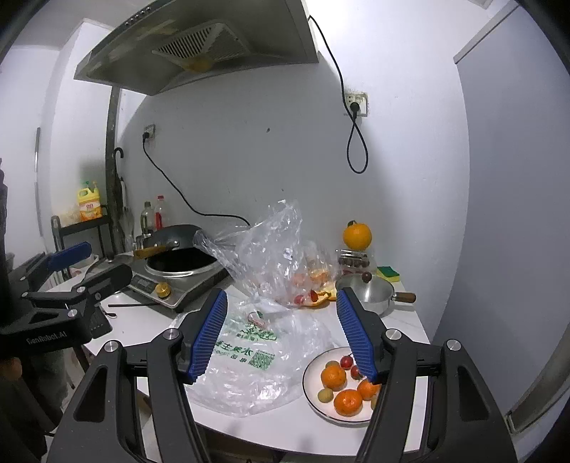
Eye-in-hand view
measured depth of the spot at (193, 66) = 0.614 metres.
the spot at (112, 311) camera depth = 0.475 metres.
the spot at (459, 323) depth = 0.458 metres.
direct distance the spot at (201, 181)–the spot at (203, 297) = 0.523 metres.
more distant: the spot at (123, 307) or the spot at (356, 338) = The spot at (123, 307).
